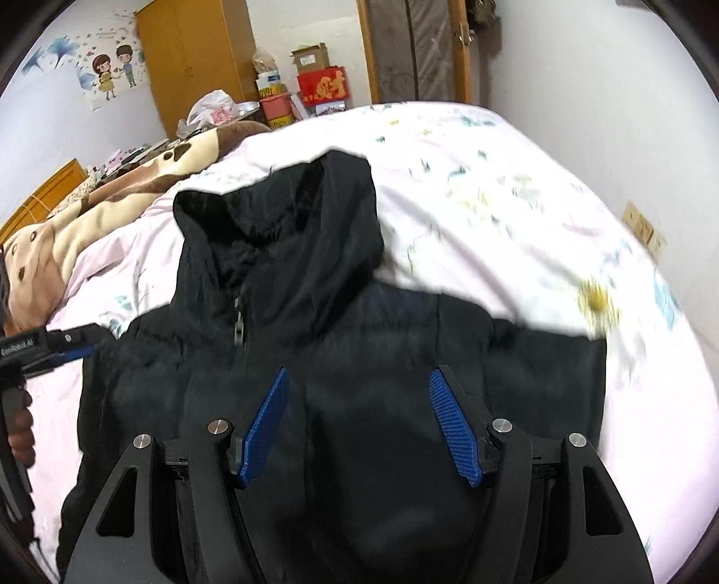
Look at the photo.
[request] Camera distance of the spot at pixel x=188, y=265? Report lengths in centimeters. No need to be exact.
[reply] It's roughly 29 cm from the lens.
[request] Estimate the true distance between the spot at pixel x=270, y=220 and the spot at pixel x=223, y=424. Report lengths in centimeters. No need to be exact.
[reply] Estimated: 32 cm.
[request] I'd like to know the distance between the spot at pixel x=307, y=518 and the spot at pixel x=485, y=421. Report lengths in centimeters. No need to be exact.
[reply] Around 13 cm, point to point.
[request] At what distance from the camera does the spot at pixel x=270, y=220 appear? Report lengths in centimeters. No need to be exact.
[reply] That's 35 cm.
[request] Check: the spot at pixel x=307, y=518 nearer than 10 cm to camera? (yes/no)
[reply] No.
